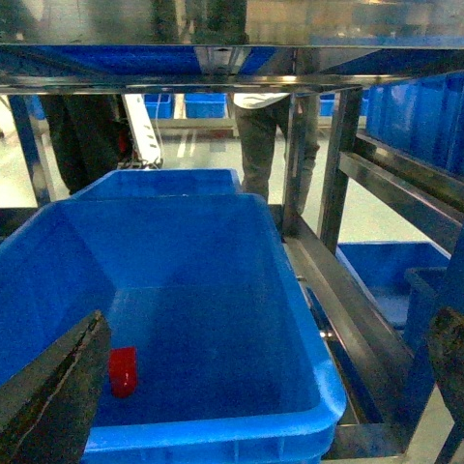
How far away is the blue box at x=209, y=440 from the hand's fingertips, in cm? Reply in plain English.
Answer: Straight-line range from the fingertips to the blue box at x=209, y=440: 14.6 centimetres.
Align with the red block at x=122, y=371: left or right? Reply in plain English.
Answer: The red block at x=122, y=371 lies to the gripper's left.
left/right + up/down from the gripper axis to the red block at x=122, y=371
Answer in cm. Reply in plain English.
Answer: To line the gripper up with the red block at x=122, y=371 in its own frame, it should move 13.8 centimetres to the left and 28.1 centimetres down.
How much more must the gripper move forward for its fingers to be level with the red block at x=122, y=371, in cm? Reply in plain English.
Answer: Along the tool axis, the red block at x=122, y=371 sits beyond the tool tip by 22.9 centimetres.
